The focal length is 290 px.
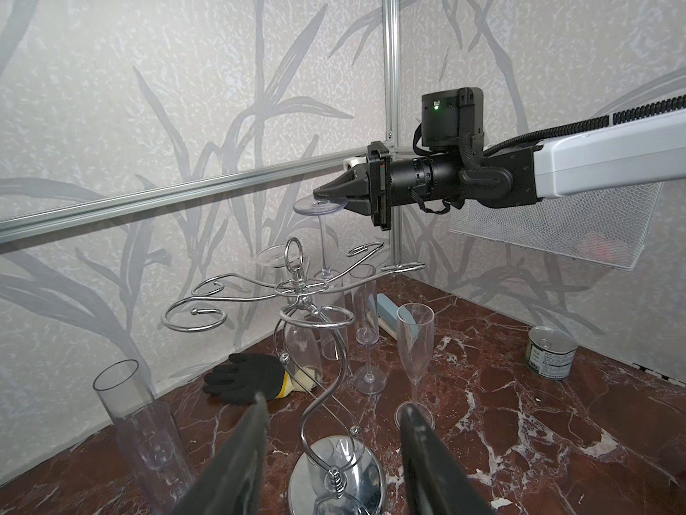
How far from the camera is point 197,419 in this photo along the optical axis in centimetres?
55.5

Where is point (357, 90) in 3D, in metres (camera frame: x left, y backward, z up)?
(-0.039, -0.812, 0.439)

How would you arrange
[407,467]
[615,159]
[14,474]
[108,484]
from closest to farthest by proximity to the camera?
[407,467] < [615,159] < [108,484] < [14,474]

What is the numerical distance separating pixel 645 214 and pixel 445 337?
410 millimetres

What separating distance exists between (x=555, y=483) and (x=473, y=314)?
379 mm

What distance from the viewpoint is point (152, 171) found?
549mm

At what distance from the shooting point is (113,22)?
0.46m

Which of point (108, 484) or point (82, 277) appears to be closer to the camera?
point (108, 484)

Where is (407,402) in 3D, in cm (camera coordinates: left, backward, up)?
(-12.1, -55.0, -25.5)

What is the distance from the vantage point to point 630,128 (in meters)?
0.26

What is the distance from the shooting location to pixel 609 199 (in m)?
0.54

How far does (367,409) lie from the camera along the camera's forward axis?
1.786 ft

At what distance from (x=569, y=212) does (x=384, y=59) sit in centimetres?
61.5

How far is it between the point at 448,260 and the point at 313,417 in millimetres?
608

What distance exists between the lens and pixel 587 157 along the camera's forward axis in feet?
0.93

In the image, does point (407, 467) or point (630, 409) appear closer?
point (407, 467)

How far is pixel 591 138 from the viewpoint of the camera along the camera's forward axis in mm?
281
